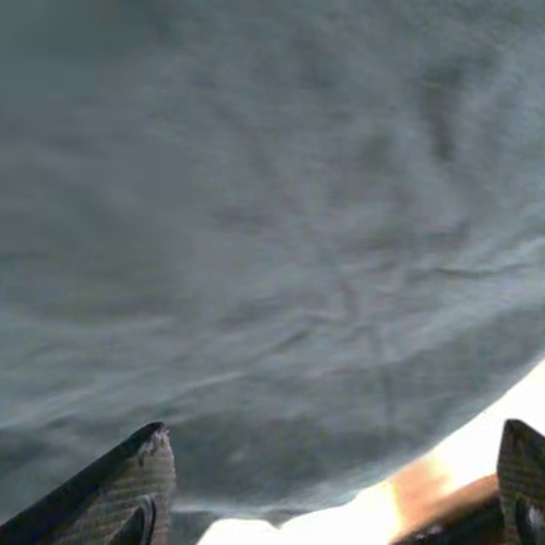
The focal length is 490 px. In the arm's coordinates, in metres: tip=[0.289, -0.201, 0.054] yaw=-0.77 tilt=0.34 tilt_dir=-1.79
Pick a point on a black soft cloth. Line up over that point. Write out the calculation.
Black soft cloth: at (249, 221)
Going straight down, the gripper lands at: (296, 240)
Gap right in the image: about -0.013 m
Gap up in the image: about 0.009 m
Image right, in the arm's axes = (cos(yaw), sin(yaw)) = (cos(-0.77), sin(-0.77)) = (0.718, -0.696)
Image up, in the arm's axes = (-sin(yaw), cos(yaw)) = (0.696, 0.718)
Move = gap right * image right + gap up * image up = -0.013 * (0.718, -0.696) + 0.009 * (0.696, 0.718) = (-0.003, 0.016) m
Goal = tip + move = (0.289, -0.201) + (-0.003, 0.016) = (0.286, -0.185) m
Length of the move = sqrt((-0.003)^2 + 0.016^2) = 0.016 m
Already lined up (within 0.02 m)? 0.016 < 0.02, so yes
